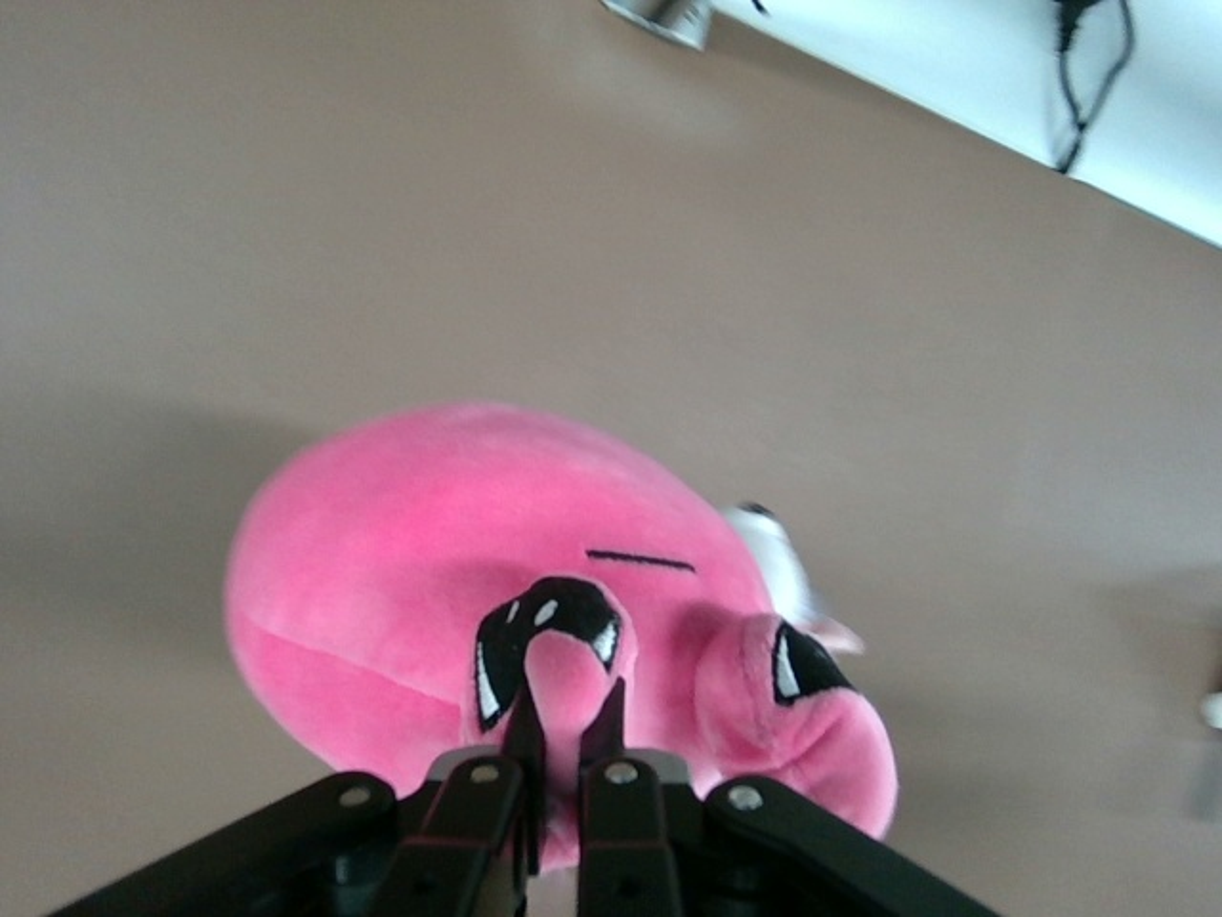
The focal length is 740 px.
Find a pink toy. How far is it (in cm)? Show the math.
Position in the image: (447, 554)
Edges: (257, 500), (894, 801)
Size in the image = sqrt((894 - 257)^2 + (801 - 500)^2) = 705 px
True size ≈ 17.8 cm
Depth = focal length * true size / size in the image = 740 * 17.8 / 705 = 18.7 cm
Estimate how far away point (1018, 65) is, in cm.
66.9
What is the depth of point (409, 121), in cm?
50.5
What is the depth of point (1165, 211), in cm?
74.0
